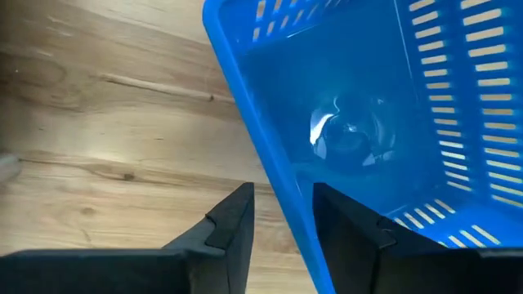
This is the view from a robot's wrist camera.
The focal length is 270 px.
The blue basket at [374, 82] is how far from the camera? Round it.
Looks like 14cm.
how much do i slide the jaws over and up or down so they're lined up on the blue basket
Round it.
Shift 5cm right and 4cm up.
